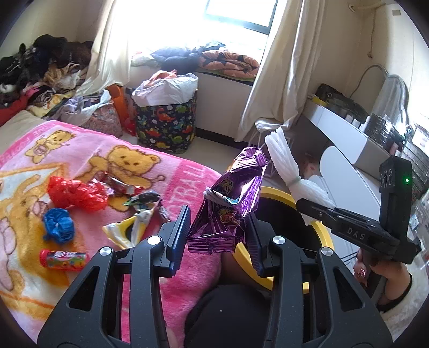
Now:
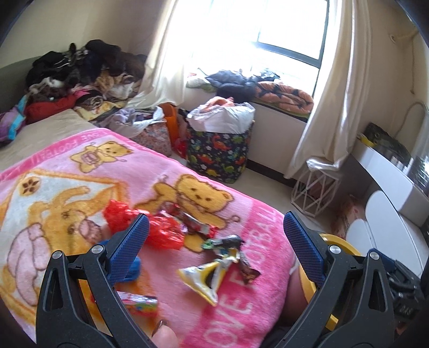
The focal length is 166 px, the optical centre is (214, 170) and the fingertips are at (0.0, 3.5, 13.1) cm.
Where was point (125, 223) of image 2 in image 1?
[61, 193]
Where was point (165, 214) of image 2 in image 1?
[95, 181]
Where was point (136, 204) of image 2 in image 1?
[73, 178]
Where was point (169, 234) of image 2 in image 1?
[96, 197]
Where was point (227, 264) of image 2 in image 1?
[145, 218]
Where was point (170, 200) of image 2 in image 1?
[102, 169]
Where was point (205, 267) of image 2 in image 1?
[123, 221]
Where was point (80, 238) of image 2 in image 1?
[33, 216]
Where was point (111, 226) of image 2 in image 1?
[52, 198]
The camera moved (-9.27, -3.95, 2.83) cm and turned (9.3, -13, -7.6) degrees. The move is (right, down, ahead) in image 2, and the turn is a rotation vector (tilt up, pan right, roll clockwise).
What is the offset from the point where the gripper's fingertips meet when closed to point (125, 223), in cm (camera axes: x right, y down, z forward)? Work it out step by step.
Match in image 1: (61, 193)
Lens distortion: too large to triangulate
Estimated depth ≈ 22.9 cm
Right of the camera ≈ -14.3 cm
Down from the camera ≈ 8.6 cm
Offset = (right, down, depth) - fingertips = (-14.3, 8.6, 22.9) - (0.0, 3.5, 13.1) = (-14.3, 5.1, 9.8) cm
Is that point where the fingertips would close? no
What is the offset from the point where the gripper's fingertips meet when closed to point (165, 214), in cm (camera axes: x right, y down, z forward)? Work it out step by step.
Match in image 1: (95, 181)
Lens distortion: too large to triangulate
Estimated depth ≈ 30.1 cm
Right of the camera ≈ -9.4 cm
Down from the camera ≈ 8.4 cm
Offset = (right, down, depth) - fingertips = (-9.4, 8.4, 30.1) - (0.0, 3.5, 13.1) = (-9.4, 4.9, 17.0) cm
Is that point where the fingertips would close? no
